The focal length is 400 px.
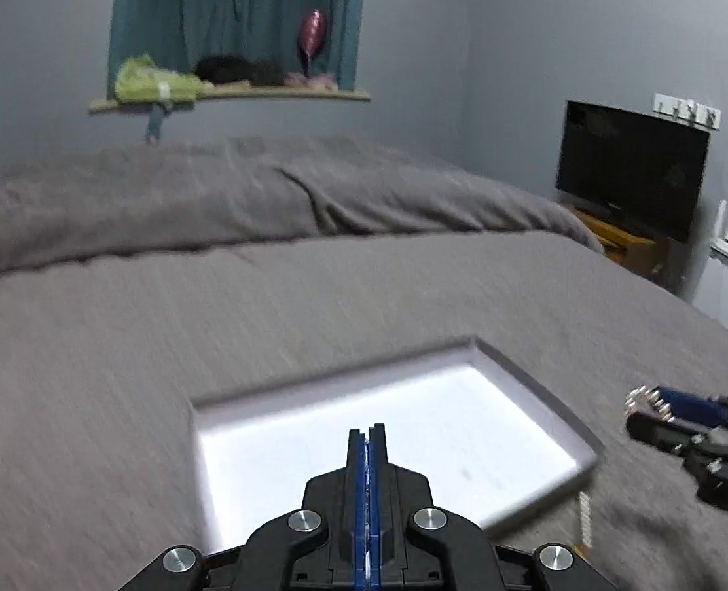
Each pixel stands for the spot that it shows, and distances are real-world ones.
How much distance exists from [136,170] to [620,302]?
1.202 m

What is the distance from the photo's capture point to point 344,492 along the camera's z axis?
9.1 centimetres

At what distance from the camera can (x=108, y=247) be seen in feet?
2.147

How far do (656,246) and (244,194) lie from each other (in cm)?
150.0

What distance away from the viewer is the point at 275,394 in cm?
33.9

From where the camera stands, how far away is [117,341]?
42.6 cm

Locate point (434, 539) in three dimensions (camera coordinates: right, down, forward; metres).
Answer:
(0.014, 0.048, 0.069)

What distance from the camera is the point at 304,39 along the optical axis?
240.3 cm

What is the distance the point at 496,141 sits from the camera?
2.291 m

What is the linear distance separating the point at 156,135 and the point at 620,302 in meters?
2.211

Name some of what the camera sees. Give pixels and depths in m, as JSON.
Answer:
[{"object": "television", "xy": [630, 170], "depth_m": 1.318}, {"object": "tray", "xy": [531, 387], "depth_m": 0.346}]

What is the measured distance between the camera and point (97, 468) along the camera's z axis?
0.258 meters

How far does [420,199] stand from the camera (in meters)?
0.863

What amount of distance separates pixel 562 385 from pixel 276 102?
220.7 cm

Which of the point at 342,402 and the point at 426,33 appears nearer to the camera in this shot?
the point at 342,402

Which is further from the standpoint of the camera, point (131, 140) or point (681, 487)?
point (131, 140)

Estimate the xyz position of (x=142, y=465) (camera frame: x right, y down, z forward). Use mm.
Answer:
(-183, 134, 272)

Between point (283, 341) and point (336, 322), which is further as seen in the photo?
point (336, 322)
